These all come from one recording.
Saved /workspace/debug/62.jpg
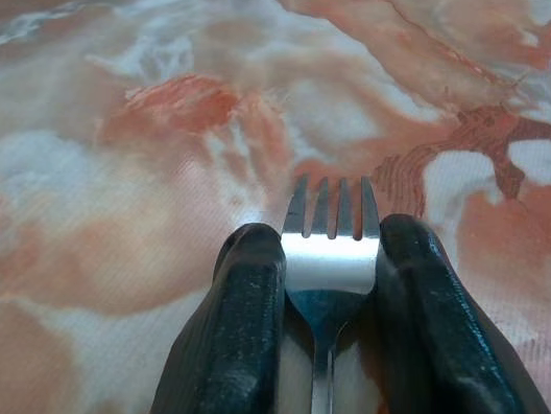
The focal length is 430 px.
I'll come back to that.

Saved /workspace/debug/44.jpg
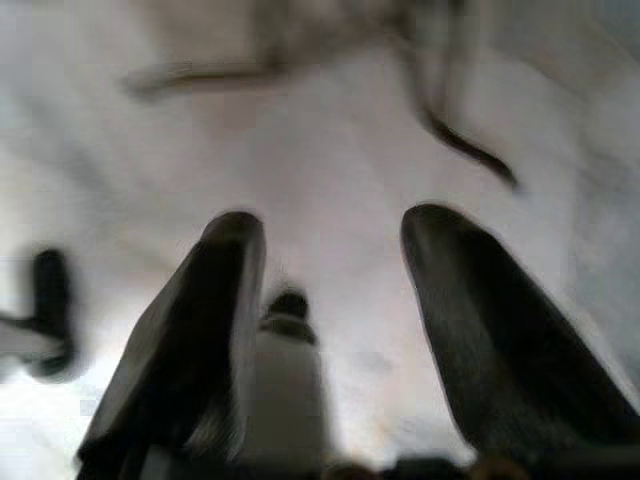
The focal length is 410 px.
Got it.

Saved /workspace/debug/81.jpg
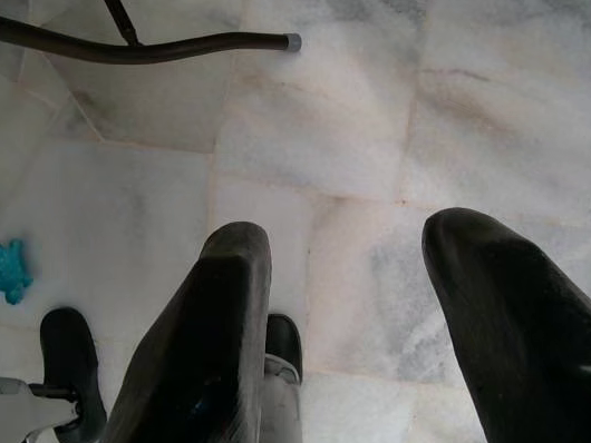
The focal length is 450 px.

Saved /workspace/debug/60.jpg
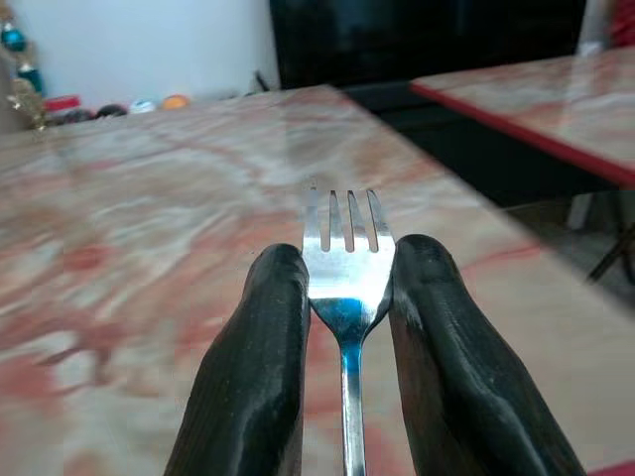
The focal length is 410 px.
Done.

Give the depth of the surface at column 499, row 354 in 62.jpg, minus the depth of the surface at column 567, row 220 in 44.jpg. -69.4cm
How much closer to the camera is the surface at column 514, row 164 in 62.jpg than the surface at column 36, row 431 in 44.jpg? 44.7cm
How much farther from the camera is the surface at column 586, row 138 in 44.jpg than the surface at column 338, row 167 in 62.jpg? 64.6cm
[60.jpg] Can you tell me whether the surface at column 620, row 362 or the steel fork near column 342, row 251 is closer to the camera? The steel fork near column 342, row 251
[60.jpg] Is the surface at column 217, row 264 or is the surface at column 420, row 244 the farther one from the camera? The surface at column 217, row 264
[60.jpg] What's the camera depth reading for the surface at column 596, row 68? 84.9cm
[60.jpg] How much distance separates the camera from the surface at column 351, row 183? 41.5cm
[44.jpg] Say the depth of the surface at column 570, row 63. 80.0cm
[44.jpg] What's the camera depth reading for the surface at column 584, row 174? 77.4cm
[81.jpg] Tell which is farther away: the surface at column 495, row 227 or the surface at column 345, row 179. The surface at column 345, row 179
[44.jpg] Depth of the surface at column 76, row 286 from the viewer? 60.1cm
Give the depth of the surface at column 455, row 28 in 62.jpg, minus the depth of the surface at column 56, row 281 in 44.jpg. -38.3cm
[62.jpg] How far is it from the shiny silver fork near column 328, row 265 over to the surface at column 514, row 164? 8.3cm
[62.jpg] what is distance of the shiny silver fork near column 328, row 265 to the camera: 10.1cm
